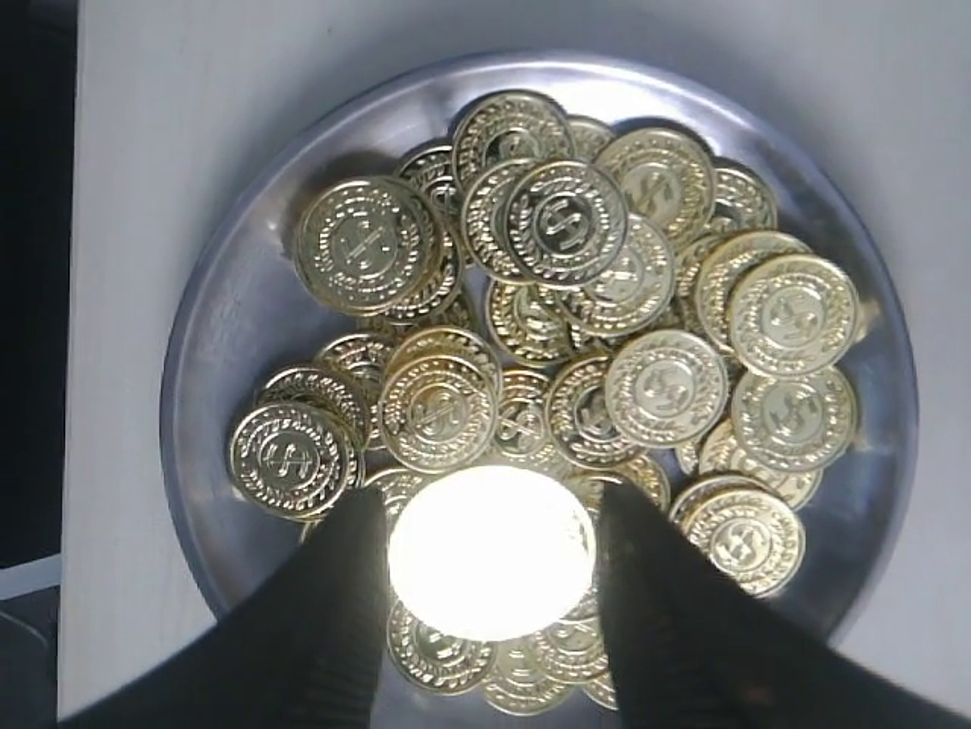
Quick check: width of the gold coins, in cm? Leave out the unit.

3.5

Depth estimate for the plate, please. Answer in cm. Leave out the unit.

20.6

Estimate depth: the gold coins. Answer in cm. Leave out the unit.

21.0

